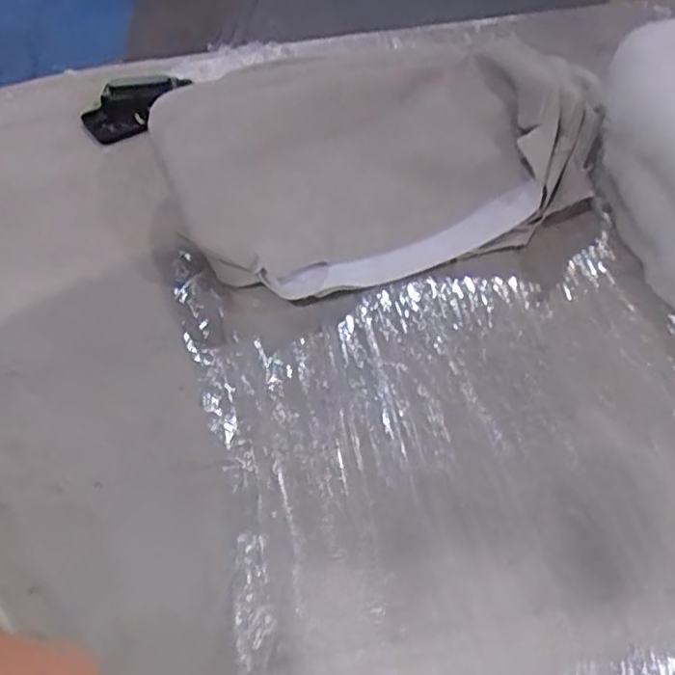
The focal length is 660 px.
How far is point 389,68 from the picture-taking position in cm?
81.9

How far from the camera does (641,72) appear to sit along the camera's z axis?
706 millimetres

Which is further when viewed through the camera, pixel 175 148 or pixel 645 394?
pixel 175 148

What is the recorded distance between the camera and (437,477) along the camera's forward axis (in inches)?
20.77

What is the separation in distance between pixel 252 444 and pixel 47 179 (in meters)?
0.489

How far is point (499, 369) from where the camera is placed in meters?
0.593

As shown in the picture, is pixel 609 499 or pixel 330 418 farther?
pixel 330 418

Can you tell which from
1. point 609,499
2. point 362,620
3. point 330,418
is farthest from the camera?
point 330,418

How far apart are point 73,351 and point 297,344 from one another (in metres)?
0.217

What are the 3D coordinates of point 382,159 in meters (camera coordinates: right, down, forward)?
(0.047, -0.185, 0.688)

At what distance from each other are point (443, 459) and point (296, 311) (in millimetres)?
205

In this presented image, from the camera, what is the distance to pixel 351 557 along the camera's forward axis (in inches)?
19.02

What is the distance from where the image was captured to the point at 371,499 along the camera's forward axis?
1.699ft

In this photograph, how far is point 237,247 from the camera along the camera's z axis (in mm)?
624

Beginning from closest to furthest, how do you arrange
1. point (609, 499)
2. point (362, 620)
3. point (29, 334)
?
point (362, 620) < point (609, 499) < point (29, 334)

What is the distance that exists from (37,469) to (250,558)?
0.202 meters

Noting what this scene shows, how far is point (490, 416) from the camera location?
56.2 cm

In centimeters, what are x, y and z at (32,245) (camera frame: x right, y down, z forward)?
(-33.6, -10.1, 72.8)

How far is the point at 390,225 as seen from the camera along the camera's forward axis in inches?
26.01

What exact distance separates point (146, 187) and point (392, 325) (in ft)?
1.149

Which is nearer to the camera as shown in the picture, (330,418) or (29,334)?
(330,418)

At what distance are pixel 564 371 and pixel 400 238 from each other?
201mm

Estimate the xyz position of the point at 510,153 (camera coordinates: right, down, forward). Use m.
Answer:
(0.169, -0.179, 0.645)
